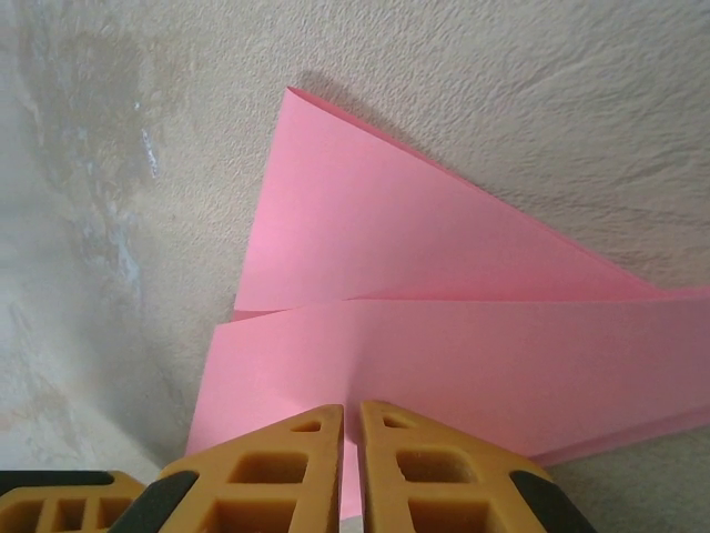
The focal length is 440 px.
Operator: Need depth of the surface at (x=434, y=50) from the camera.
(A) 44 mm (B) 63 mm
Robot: B
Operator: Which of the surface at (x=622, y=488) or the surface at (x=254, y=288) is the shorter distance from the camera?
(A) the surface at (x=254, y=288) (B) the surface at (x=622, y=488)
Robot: B
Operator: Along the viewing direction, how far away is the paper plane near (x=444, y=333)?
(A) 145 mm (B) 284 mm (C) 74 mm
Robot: C
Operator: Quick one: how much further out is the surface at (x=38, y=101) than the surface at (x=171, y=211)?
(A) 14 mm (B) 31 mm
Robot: B
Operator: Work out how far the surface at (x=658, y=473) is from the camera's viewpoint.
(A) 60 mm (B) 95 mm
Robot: A
